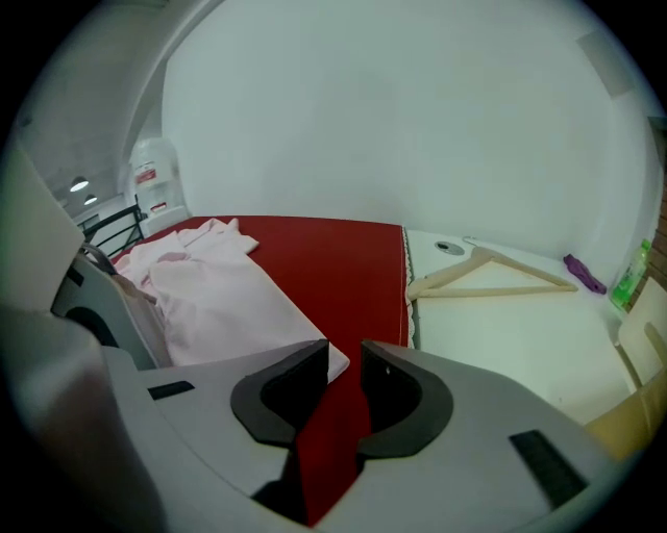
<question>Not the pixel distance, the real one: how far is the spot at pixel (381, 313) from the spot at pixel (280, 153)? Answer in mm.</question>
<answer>~555 mm</answer>
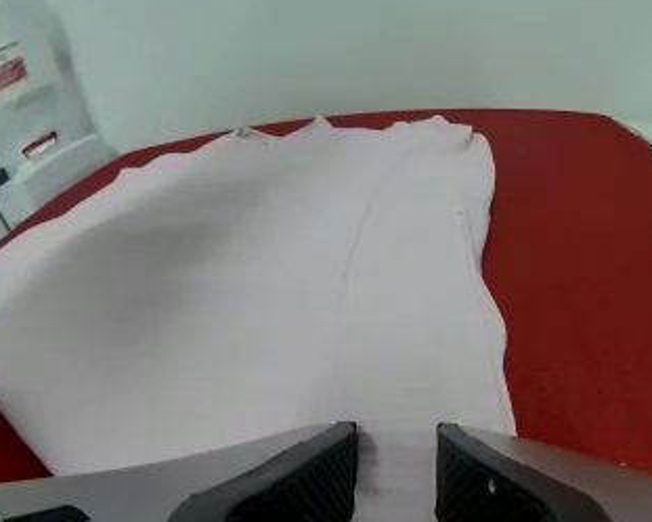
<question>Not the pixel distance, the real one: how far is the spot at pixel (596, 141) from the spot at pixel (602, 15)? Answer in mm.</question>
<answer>~266 mm</answer>
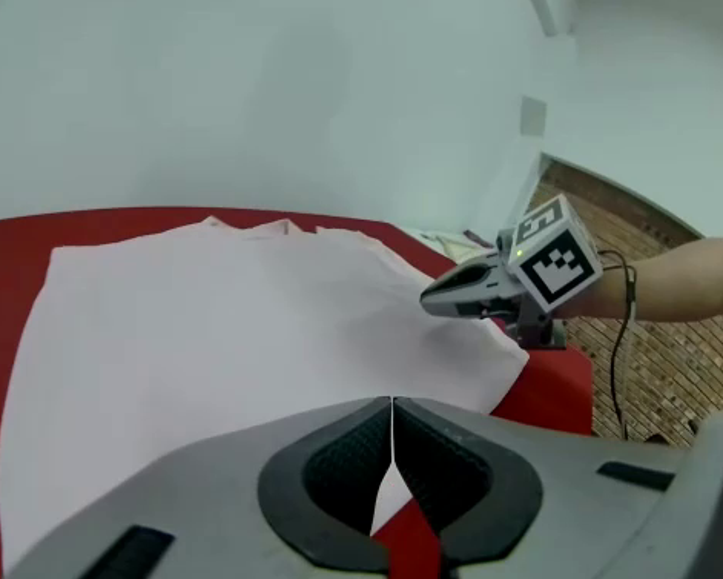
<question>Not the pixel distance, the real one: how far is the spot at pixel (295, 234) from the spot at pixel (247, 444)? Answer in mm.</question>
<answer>~422 mm</answer>
